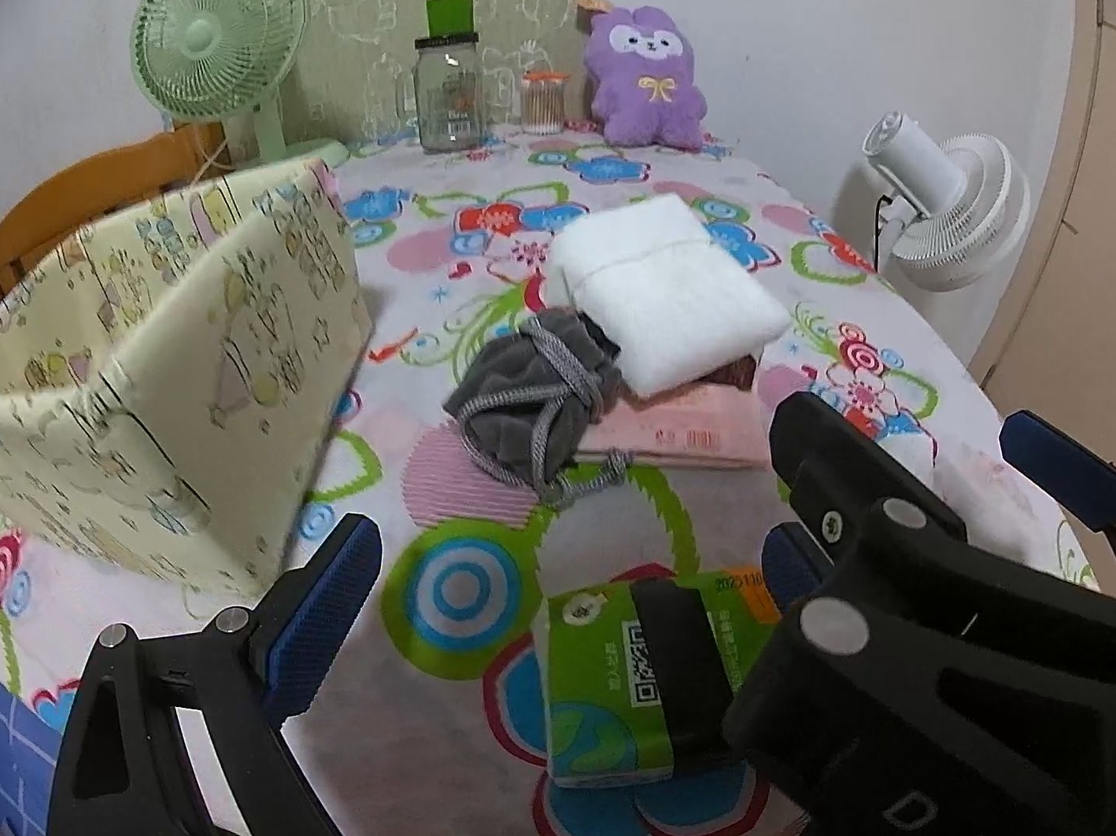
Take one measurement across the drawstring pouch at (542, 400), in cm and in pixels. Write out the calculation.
Actual size ≈ 6.4 cm
Endpoints: (507, 335), (593, 492)
Size in the image = sqrt((593 - 507)^2 + (492 - 335)^2) = 179 px
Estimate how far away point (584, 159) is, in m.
0.459
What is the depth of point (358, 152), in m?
0.533
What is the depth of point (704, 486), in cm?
17.0
